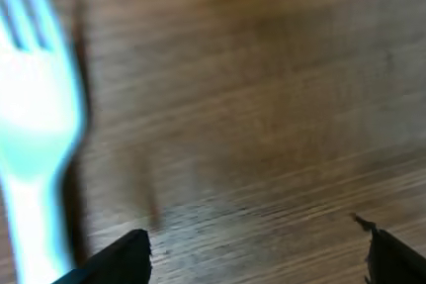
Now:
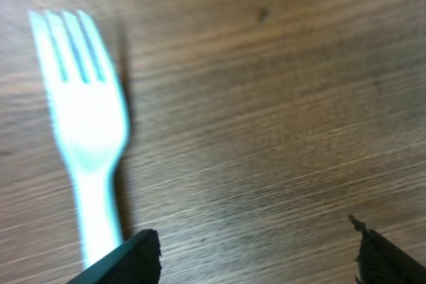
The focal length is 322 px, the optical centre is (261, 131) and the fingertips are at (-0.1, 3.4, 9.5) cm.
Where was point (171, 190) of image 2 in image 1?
[127, 192]
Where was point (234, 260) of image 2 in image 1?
[208, 273]
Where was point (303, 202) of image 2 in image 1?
[293, 203]
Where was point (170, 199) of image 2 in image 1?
[122, 204]
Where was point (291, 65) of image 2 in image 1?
[282, 30]
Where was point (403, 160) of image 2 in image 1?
[412, 153]
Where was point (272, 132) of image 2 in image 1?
[255, 118]
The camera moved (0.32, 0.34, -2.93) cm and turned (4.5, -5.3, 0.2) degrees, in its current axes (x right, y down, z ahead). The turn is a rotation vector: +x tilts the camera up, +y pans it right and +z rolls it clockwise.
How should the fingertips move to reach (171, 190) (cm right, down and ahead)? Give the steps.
Same point in image 1: (127, 192)
Lens distortion: small
With the camera's turn undone = (127, 192) rotated by (-4.5, 5.3, -0.2) degrees = (159, 217)
Shift in y = 217 - 190 = 27 px
Pixels from centre = 217 - 131 = 86 px
Depth = (focal length * move down - pixels from centre * move ahead) / shift = (322 * 0.34 - 86 * (-2.93)) / 27 = (109.48 - (-251.98)) / 27 = 361.46 / 27 = 13.4 cm
Right of the camera = (x - centre x) * depth / focal length = (171 - 261) * 13.4 / 322 = -3.7 cm
Down from the camera = (y - centre y) * depth / focal length = (190 - 131) * 13.4 / 322 = 2.5 cm
From the fingertips = (right, down, depth) - fingertips = (-3.7, 2.5, 13.4) - (-0.1, 3.4, 9.5) = (-3.6, -0.9, 3.9) cm
Between the fingers? no
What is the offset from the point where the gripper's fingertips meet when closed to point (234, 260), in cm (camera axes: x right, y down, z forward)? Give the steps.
Same point in image 1: (208, 273)
Lens distortion: small
With the camera's turn undone = (208, 273) rotated by (-4.5, 5.3, -0.2) degrees = (237, 303)
Shift in y = 303 - 260 = 43 px
Pixels from centre = 303 - 131 = 172 px
Depth = (focal length * move down - pixels from centre * move ahead) / shift = (322 * 0.34 - 172 * (-2.93)) / 43 = (109.48 - (-503.96)) / 43 = 613.44 / 43 = 14.3 cm
Right of the camera = (x - centre x) * depth / focal length = (234 - 261) * 14.3 / 322 = -1.2 cm
Down from the camera = (y - centre y) * depth / focal length = (260 - 131) * 14.3 / 322 = 5.7 cm
From the fingertips = (right, down, depth) - fingertips = (-1.2, 5.7, 14.3) - (-0.1, 3.4, 9.5) = (-1.1, 2.3, 4.8) cm
Between the fingers? no
